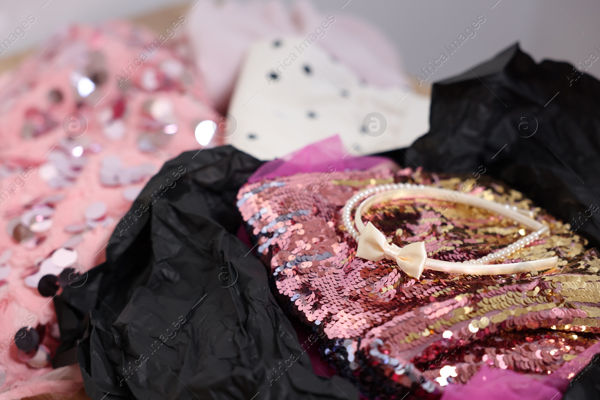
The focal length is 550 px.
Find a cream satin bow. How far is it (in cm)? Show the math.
Position in the image: (392, 251)
Edges: (358, 238), (424, 264)
Span in the image = sqrt((424 - 358)**2 + (264 - 238)**2) = 71 px
Real span ~ 4.5 cm
Distance from the camera = focal length * real span / span in the image = 550 * 4.5 / 71 = 34.9 cm
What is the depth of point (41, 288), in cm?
40.9
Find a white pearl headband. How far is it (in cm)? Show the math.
Position in the image: (417, 250)
Edges: (342, 217), (556, 257)
Span in the image = sqrt((556 - 342)**2 + (257 - 217)**2) = 218 px
Real span ~ 14.2 cm
Distance from the camera = focal length * real span / span in the image = 550 * 14.2 / 218 = 35.8 cm
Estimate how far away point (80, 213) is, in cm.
47.0
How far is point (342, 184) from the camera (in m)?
0.443
